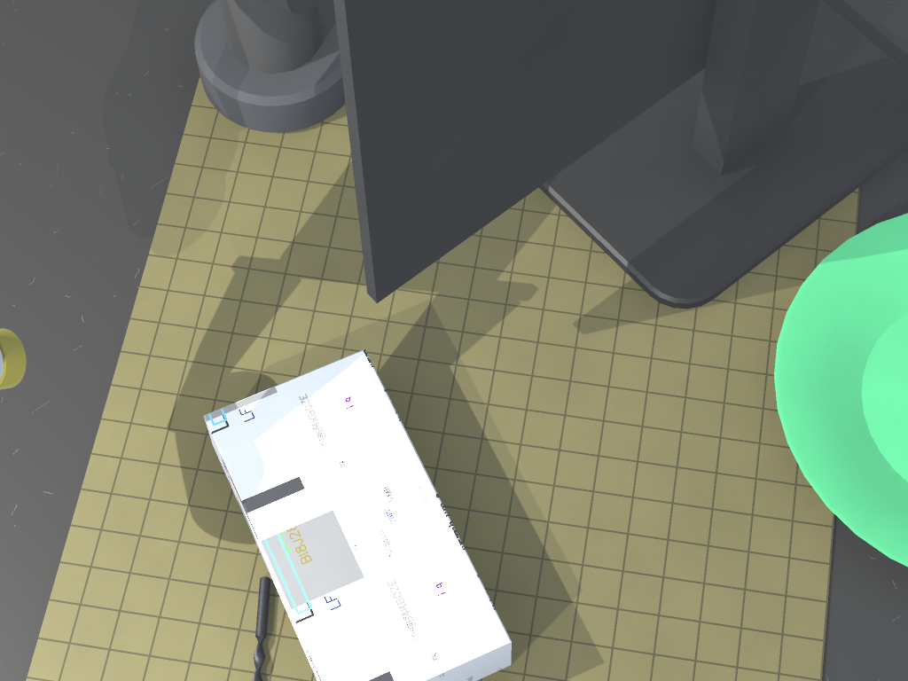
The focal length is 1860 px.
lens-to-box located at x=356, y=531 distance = 0.948 metres
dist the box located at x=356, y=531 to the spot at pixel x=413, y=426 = 0.090 metres
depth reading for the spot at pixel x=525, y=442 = 1.011 metres
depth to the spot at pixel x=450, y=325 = 1.047 metres
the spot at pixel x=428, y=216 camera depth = 0.926 metres
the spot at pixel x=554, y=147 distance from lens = 0.967 metres
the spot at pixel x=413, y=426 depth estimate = 1.017 metres
